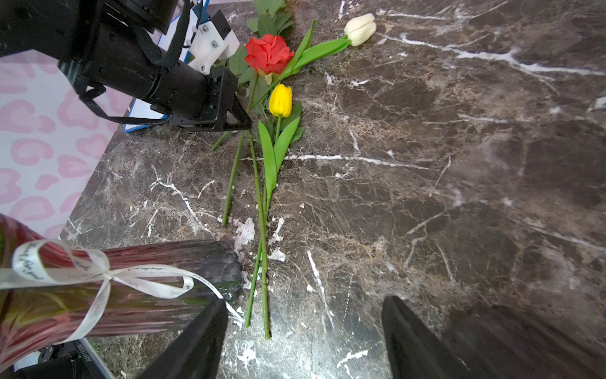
A caption banner slides in from one edge of the photo. From which edge, top or bottom, must it come to cover the white tulip located at x=360, y=28 before the small yellow tulip located at x=281, y=100? -> top
If y coordinates were measured upward from the bottom edge of the photo, which of the small yellow tulip located at x=281, y=100 or the white tulip located at x=360, y=28 would have the smaller y? -> the small yellow tulip
